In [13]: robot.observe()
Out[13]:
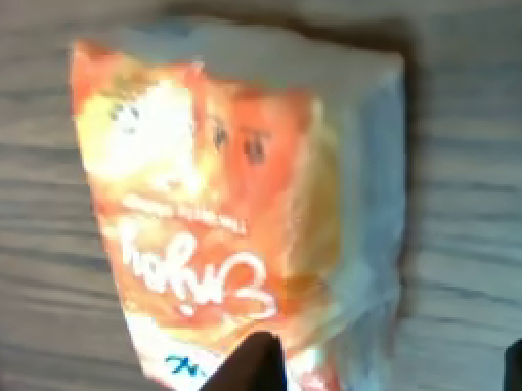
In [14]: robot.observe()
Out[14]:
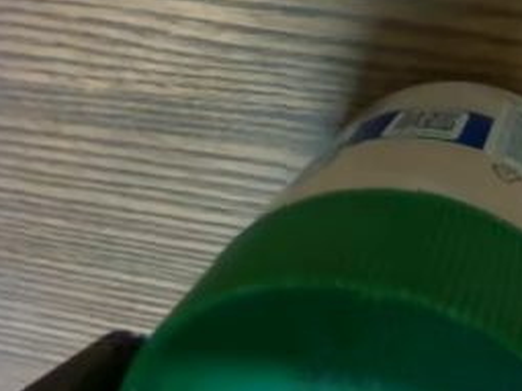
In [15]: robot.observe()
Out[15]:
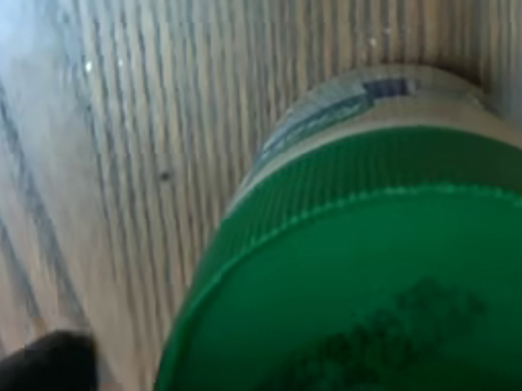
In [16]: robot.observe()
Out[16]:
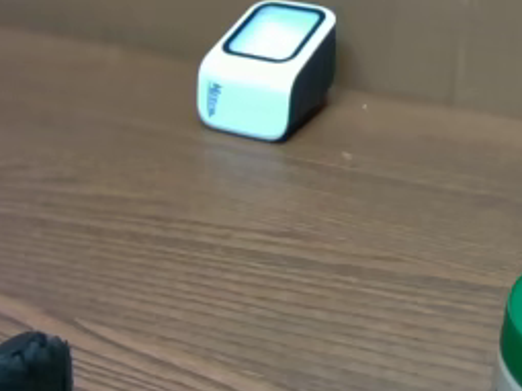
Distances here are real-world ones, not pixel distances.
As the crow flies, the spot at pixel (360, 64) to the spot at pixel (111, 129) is 24.6 centimetres.
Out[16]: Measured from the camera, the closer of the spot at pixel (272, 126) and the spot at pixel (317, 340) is the spot at pixel (317, 340).
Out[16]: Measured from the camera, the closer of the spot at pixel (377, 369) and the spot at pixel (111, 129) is the spot at pixel (377, 369).
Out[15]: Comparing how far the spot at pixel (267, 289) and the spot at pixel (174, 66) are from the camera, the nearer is the spot at pixel (267, 289).
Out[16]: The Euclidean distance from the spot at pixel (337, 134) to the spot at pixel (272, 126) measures 5.9 centimetres.
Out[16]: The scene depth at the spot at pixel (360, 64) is 67.1 centimetres.
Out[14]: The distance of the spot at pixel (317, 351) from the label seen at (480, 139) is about 5.2 centimetres.
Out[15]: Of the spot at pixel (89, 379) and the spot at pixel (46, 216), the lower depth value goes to the spot at pixel (89, 379).
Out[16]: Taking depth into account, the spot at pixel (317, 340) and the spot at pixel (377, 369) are 3.8 centimetres apart.
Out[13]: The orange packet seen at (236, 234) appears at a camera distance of 10.8 centimetres.
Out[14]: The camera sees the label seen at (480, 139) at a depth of 10.4 centimetres.
